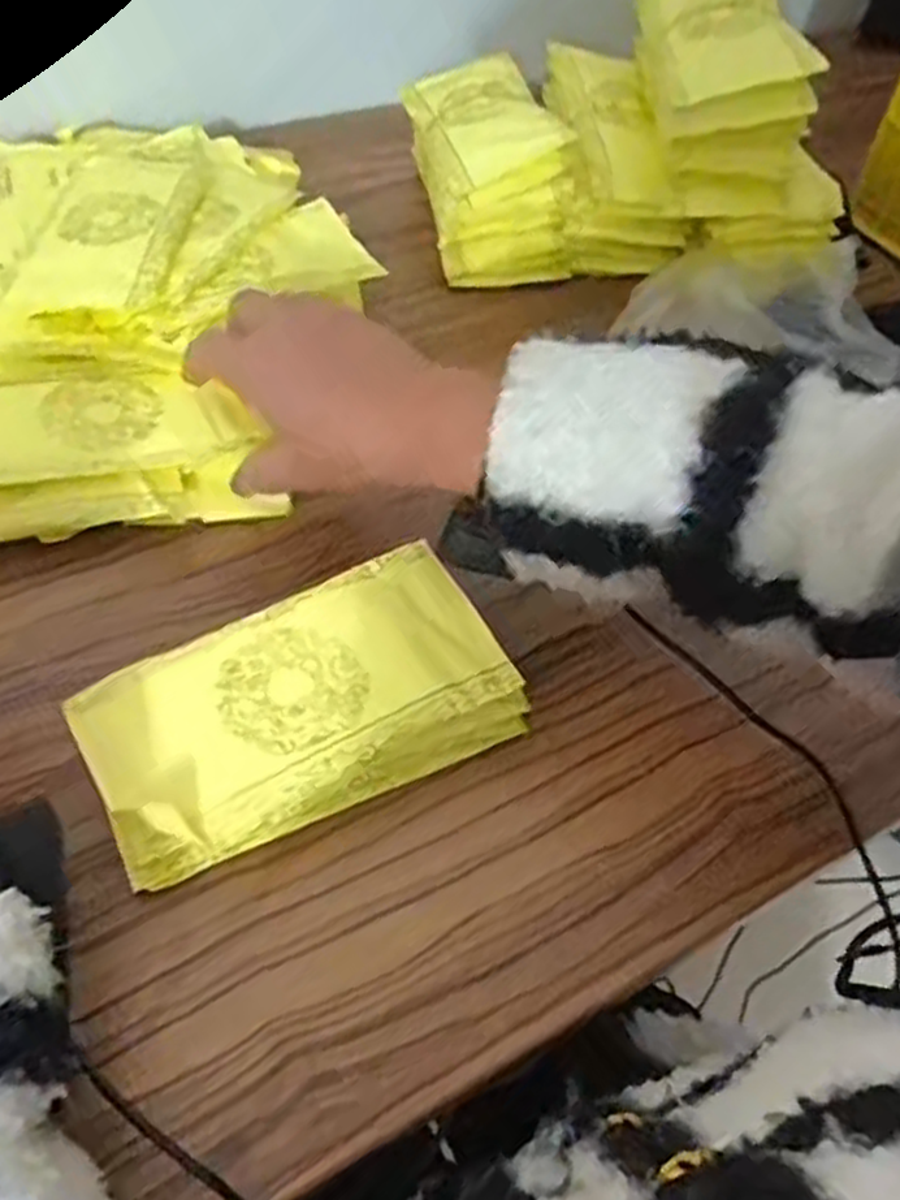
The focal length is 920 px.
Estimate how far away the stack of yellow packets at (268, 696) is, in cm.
39.5
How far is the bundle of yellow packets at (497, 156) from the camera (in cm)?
65.9
